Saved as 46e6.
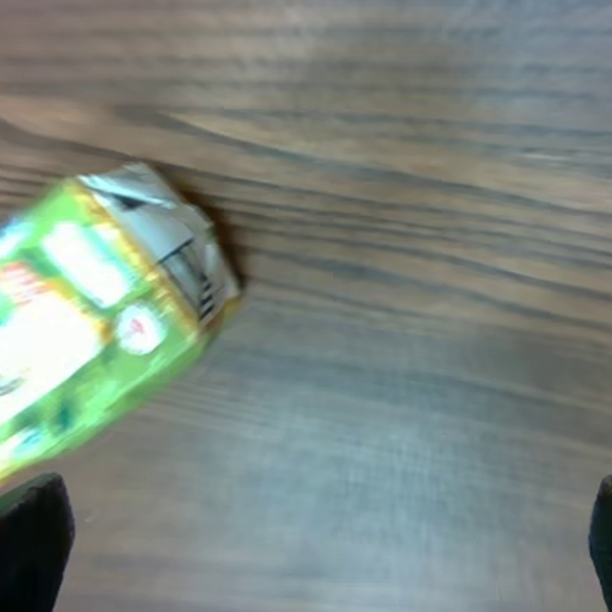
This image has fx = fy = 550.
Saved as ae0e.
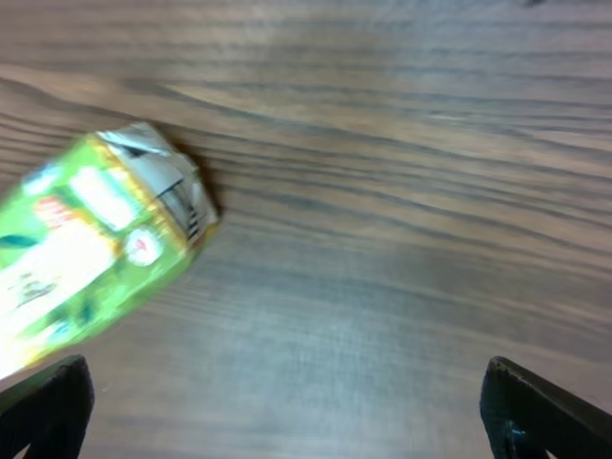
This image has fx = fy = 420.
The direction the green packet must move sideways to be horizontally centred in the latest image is right.
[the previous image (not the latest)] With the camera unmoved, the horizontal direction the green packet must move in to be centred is right.
